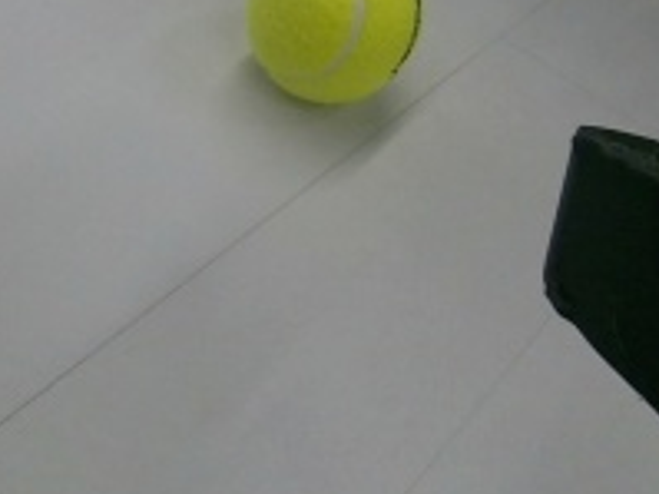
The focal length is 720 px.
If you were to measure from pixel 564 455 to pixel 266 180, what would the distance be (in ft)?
0.426

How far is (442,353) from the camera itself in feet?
0.789

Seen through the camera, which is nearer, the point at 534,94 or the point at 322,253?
the point at 322,253

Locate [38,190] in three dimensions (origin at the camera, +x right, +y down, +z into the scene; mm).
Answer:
(-99, -19, 231)

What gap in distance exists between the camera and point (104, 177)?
0.793ft

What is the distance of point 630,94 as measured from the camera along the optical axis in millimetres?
349

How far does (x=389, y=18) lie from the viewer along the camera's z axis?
25.2cm

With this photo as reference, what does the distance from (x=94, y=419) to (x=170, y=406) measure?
0.022 m

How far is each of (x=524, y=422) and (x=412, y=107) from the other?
0.135 metres

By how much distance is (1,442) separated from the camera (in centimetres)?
18.2

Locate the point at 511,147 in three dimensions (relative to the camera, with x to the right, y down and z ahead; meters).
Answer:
(0.072, -0.041, 0.307)

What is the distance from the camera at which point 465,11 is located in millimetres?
356

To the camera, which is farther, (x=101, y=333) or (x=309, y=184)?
(x=309, y=184)

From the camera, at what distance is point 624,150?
93mm

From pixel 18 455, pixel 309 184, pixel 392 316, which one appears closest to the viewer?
pixel 18 455

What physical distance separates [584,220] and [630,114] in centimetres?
26.8

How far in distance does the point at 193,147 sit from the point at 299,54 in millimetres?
51

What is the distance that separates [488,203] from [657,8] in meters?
0.190

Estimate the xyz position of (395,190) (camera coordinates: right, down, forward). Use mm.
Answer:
(23, -21, 276)

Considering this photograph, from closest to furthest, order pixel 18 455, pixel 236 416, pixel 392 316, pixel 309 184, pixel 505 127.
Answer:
pixel 18 455 → pixel 236 416 → pixel 392 316 → pixel 309 184 → pixel 505 127

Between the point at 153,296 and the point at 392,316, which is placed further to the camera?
the point at 392,316

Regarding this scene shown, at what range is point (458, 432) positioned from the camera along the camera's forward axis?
22.6 cm

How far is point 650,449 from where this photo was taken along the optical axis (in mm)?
242
